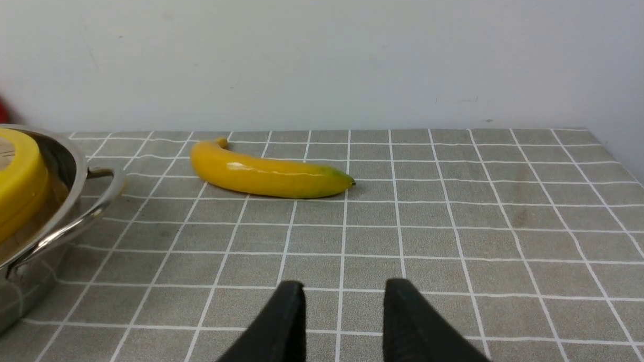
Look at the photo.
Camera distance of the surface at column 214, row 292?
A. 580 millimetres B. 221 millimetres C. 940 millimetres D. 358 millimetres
D. 358 millimetres
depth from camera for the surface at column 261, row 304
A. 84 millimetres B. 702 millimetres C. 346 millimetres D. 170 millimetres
C. 346 millimetres
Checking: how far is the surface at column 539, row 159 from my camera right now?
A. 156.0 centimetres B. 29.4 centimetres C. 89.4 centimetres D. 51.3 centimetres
D. 51.3 centimetres
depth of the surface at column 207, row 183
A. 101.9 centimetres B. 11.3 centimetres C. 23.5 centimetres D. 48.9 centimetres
D. 48.9 centimetres
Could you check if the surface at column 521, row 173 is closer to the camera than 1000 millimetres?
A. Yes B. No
A. Yes
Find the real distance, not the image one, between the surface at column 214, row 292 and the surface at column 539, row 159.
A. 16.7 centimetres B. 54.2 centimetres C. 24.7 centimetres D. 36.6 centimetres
D. 36.6 centimetres
